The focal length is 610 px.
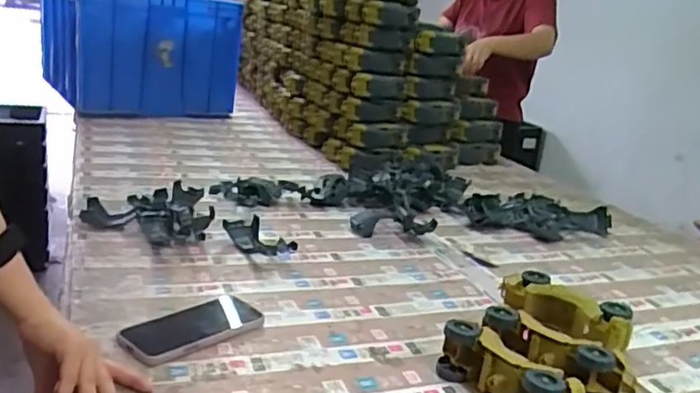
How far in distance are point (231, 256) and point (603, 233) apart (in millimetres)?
771

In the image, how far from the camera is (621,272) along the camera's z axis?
1071 millimetres

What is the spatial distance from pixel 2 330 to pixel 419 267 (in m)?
1.456

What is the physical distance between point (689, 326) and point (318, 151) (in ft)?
3.427

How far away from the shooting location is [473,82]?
1.806 m

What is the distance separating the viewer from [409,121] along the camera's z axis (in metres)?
1.670

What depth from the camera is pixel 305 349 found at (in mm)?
711

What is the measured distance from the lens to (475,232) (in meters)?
1.198

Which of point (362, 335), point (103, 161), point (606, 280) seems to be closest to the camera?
point (362, 335)

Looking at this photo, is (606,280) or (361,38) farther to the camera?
(361,38)

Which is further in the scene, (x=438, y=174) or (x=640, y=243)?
(x=438, y=174)

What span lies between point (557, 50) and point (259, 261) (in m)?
2.193

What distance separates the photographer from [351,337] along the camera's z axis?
2.456 ft

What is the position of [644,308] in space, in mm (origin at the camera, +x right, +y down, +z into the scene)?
(447, 170, 931)

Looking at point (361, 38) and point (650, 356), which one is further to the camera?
point (361, 38)

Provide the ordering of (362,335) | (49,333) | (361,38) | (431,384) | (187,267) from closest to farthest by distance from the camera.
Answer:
(49,333), (431,384), (362,335), (187,267), (361,38)

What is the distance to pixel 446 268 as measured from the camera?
3.269ft

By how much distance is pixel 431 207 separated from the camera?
1.310m

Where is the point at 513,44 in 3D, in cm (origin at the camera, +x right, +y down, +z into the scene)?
(50.7, -47.1, 189.6)

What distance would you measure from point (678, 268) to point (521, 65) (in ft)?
3.606

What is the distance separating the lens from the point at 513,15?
2.104 meters

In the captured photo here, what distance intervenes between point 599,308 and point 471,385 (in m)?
0.216

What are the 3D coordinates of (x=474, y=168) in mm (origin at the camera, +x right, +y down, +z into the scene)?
(354, -79, 1744)
